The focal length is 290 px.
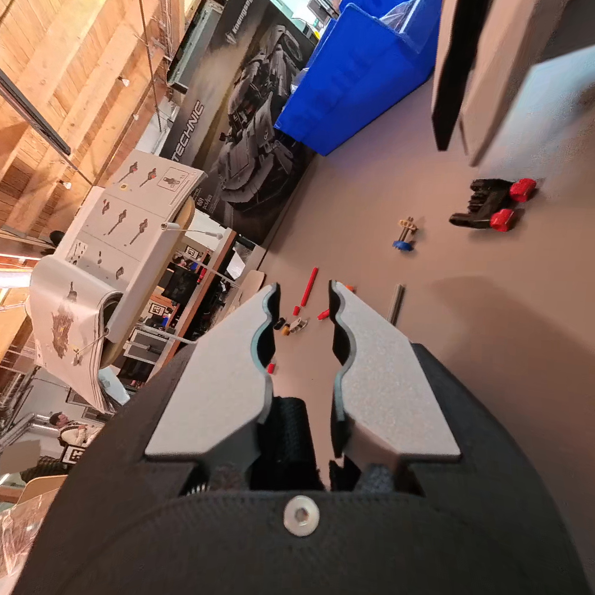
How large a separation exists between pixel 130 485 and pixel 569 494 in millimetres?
115

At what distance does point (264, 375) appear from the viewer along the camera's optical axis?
0.081 metres

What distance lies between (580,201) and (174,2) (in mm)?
7310

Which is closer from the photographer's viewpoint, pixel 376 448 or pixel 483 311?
pixel 376 448

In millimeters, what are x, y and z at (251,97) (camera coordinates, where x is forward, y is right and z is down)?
(590, -87, -382)

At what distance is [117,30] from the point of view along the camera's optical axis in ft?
16.535

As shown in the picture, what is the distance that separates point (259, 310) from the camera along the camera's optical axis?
111 millimetres

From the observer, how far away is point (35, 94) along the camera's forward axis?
374.6 centimetres

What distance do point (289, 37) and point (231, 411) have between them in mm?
709

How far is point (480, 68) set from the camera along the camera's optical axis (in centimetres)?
13.0

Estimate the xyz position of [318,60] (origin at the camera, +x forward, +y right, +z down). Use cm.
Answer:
(34.4, 2.4, -26.4)

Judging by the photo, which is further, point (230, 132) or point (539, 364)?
point (230, 132)

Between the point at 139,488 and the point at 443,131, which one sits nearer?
the point at 139,488

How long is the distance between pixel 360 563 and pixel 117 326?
20.21 inches

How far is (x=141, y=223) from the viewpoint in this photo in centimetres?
50.8

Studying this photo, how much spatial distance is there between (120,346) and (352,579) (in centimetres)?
52.8

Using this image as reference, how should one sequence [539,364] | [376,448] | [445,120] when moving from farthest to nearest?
[445,120], [539,364], [376,448]

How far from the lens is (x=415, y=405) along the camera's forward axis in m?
0.071

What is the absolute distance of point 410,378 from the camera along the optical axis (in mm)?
79

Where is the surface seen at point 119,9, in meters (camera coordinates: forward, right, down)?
(4.830, -2.727, -4.388)

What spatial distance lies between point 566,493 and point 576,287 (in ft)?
0.227

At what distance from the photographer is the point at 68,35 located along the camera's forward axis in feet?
12.608

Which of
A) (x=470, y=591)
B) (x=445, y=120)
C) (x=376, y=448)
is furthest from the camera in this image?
(x=445, y=120)
